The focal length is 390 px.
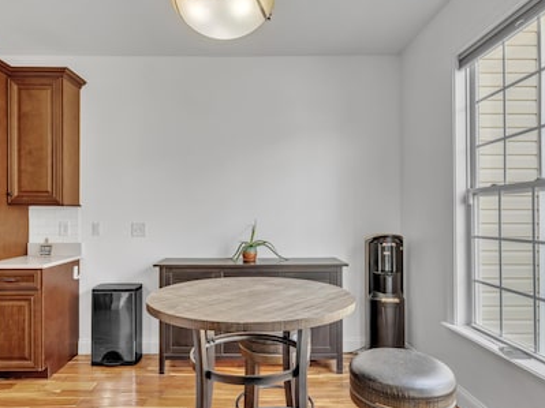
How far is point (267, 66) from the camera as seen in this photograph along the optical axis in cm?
362

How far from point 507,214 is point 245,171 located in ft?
6.76

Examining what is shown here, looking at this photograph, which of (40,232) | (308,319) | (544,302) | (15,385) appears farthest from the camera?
(40,232)

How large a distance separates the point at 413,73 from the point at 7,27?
10.6 ft

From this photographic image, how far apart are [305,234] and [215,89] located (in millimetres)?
1557

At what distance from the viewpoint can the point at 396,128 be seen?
366cm

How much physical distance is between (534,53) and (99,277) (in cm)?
353

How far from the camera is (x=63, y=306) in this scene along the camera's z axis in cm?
312

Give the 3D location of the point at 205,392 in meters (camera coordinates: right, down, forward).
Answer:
(-0.26, 0.73, 1.48)

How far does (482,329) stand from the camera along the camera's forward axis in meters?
2.44

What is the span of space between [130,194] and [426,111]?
8.47 ft

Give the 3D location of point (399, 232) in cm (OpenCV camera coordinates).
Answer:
(114, 26, 360)

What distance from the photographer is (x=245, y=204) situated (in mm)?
3552

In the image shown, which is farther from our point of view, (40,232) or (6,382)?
(40,232)

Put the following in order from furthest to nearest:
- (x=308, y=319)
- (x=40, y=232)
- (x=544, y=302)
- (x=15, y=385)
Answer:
(x=40, y=232) → (x=15, y=385) → (x=544, y=302) → (x=308, y=319)

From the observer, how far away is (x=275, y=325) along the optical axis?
1.28 m

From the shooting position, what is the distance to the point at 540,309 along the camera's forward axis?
206 centimetres

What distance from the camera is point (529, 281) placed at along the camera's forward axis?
214 cm

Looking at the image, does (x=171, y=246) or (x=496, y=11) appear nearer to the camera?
(x=496, y=11)

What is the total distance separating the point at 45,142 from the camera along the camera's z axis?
3.16 meters

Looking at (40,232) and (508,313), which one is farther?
(40,232)

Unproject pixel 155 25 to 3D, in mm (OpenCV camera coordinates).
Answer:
(-898, -1354, 2974)

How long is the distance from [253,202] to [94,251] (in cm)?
150
